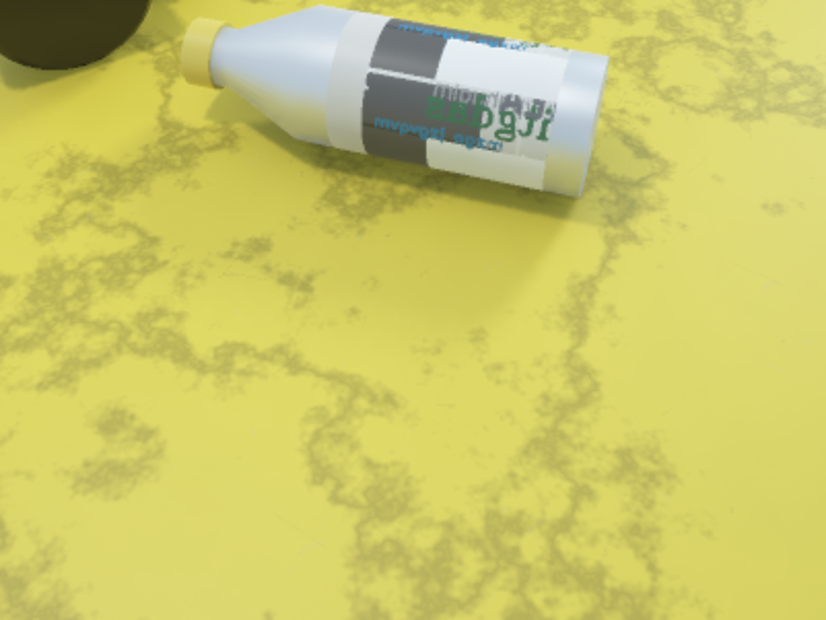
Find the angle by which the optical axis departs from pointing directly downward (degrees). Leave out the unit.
39
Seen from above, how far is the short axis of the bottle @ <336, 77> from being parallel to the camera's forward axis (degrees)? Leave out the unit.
17
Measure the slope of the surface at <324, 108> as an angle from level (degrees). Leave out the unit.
77
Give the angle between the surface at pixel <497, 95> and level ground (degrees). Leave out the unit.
40
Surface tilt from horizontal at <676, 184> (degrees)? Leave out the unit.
0
